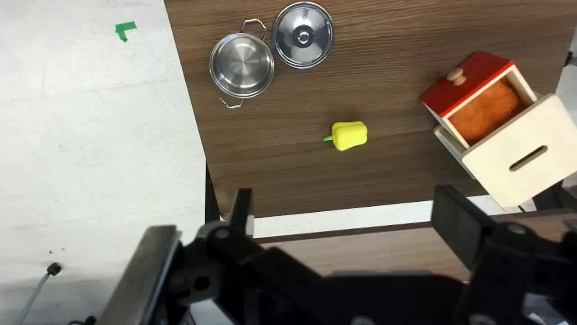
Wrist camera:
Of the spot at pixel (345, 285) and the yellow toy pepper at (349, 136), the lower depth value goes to the spot at pixel (345, 285).
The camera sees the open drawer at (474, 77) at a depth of 1.6 feet.
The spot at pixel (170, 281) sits 0.3 feet from the camera.
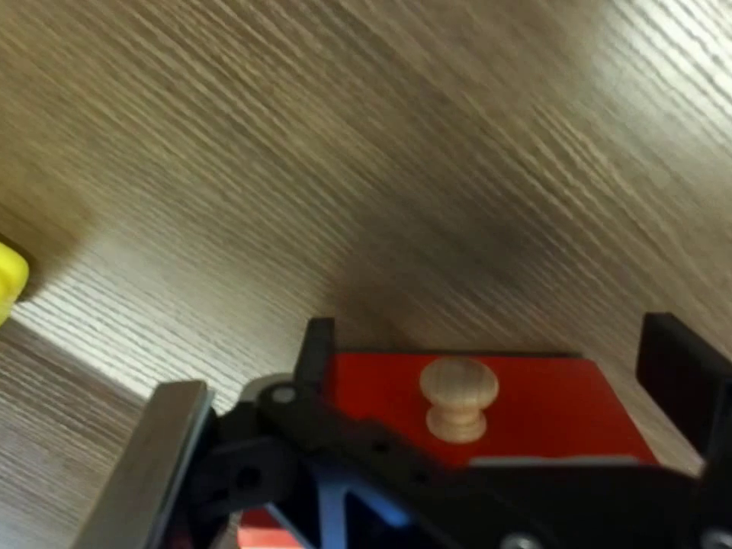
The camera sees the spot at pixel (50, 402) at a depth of 0.8 feet.
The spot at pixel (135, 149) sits 0.7 feet from the camera.
